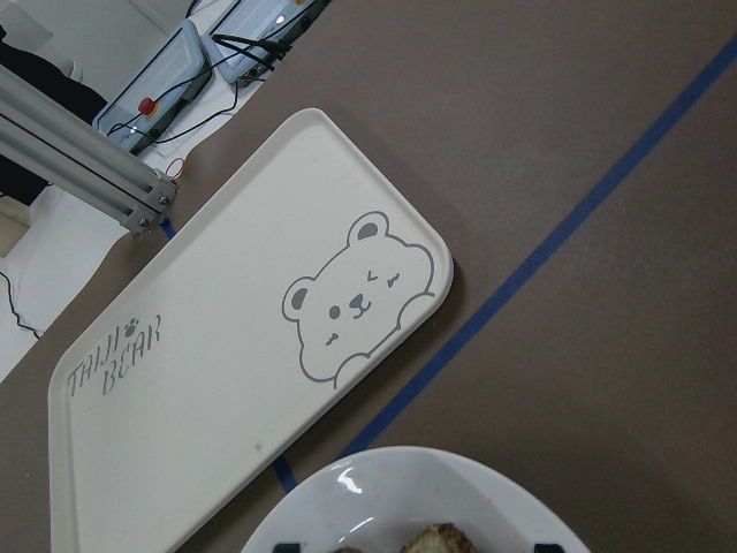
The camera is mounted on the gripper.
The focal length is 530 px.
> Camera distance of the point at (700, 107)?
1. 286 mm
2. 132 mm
1
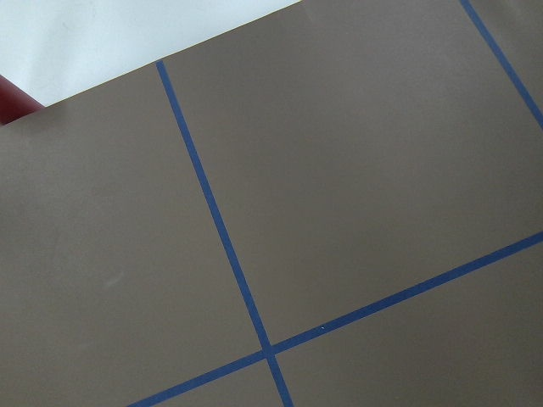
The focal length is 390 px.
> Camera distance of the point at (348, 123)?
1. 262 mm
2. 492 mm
2
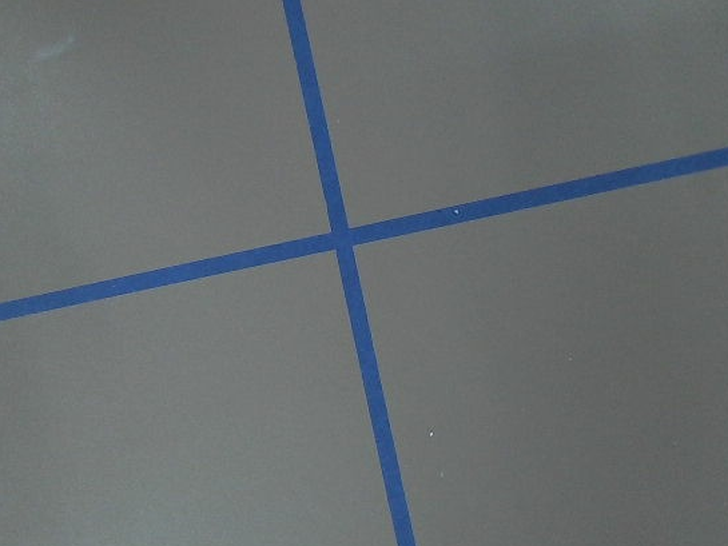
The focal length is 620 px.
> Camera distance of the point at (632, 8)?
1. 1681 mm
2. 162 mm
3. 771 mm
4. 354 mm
4
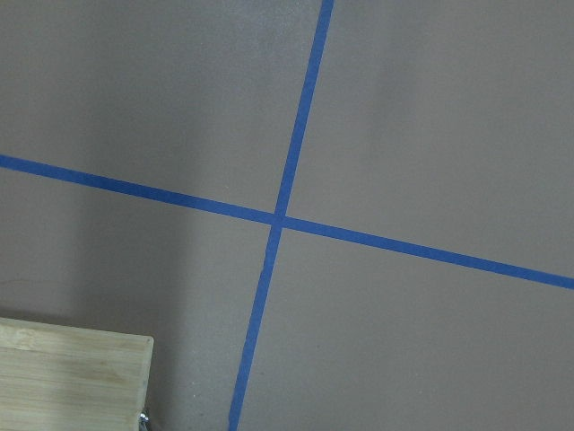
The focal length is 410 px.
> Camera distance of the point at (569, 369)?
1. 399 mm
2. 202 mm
1
